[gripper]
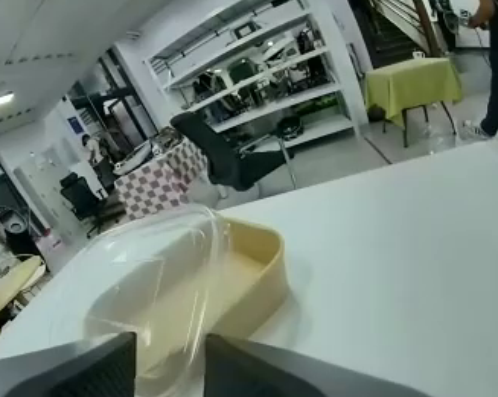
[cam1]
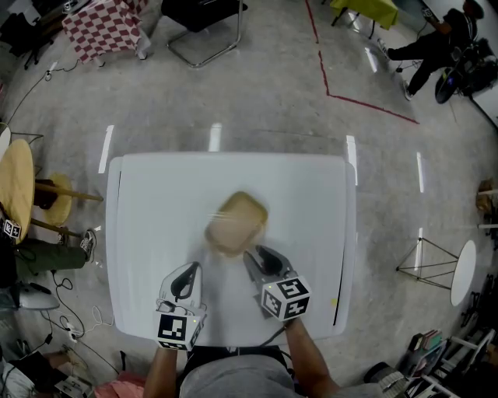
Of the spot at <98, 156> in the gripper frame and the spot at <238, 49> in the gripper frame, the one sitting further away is the spot at <98, 156> in the gripper frame.
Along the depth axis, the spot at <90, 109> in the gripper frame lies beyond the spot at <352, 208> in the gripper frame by 4.4 meters.
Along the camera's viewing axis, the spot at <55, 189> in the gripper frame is 3.5 meters out.
